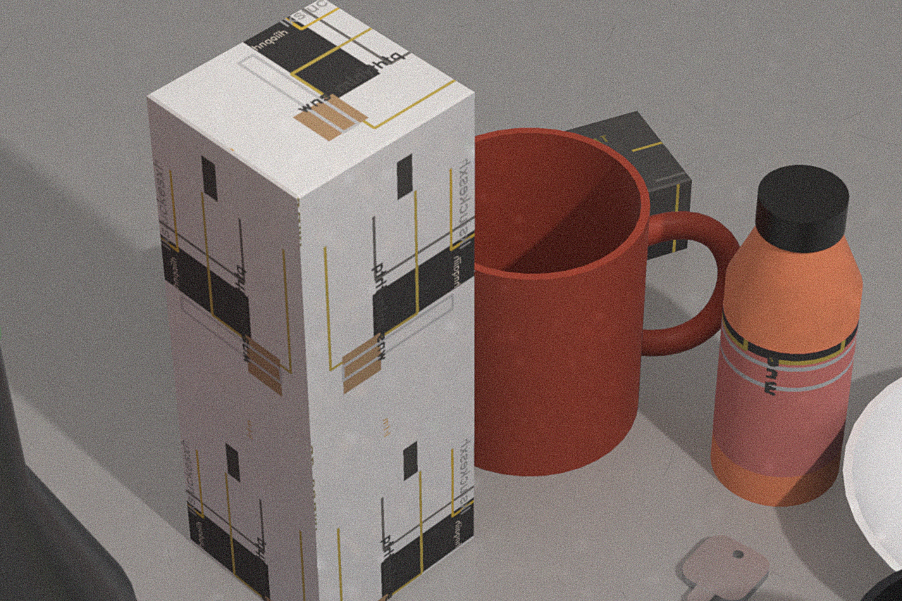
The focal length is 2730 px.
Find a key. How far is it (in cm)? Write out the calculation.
Pixel: (724, 571)
Opposite edges: (683, 567), (769, 567)
Size in the image = 769 − 683 = 86 px
Physical size ≈ 2.9 cm
Distance = focal length × physical size ÷ size in the image = 2730 × 2.9 ÷ 86 = 92.1 cm
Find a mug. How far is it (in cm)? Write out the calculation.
Pixel: (573, 319)
Opposite edges: (607, 146), (607, 453)
Size in the image = 453 − 146 = 307 px
Physical size ≈ 11.1 cm
Distance = focal length × physical size ÷ size in the image = 2730 × 11.1 ÷ 307 = 98.7 cm
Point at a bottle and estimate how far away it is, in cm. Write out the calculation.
Pixel: (787, 343)
Opposite edges: (721, 327), (856, 343)
Size in the image = √((856 − 721)² + (343 − 327)²) = 136 px
Physical size ≈ 4.6 cm
Distance = focal length × physical size ÷ size in the image = 2730 × 4.6 ÷ 136 = 92.3 cm
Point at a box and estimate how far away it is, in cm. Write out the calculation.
Pixel: (320, 306)
Opposite edges: (167, 300), (473, 300)
Size in the image = 473 − 167 = 306 px
Physical size ≈ 9.8 cm
Distance = focal length × physical size ÷ size in the image = 2730 × 9.8 ÷ 306 = 87.4 cm
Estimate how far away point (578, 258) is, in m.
1.004
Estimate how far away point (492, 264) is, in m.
1.010
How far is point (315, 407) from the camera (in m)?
0.843
